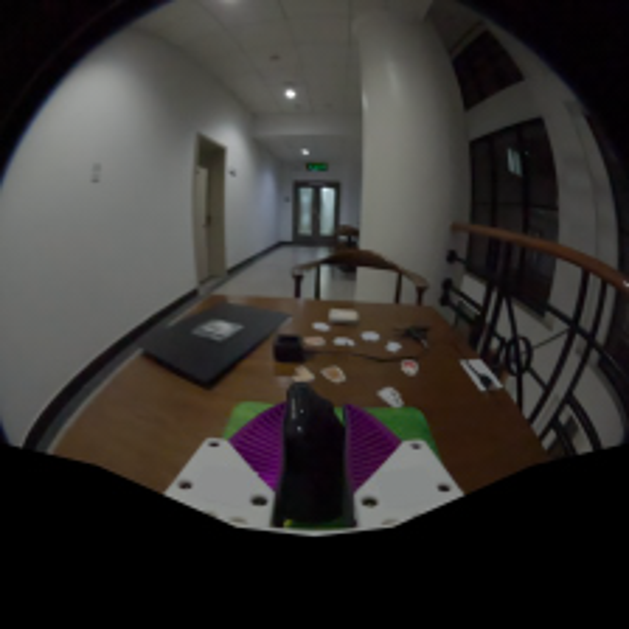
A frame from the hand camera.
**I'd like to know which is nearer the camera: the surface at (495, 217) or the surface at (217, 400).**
the surface at (217, 400)

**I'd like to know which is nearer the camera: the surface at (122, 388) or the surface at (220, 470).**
the surface at (220, 470)

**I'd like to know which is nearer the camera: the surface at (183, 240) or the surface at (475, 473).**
the surface at (475, 473)

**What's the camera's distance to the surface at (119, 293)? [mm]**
1527 mm

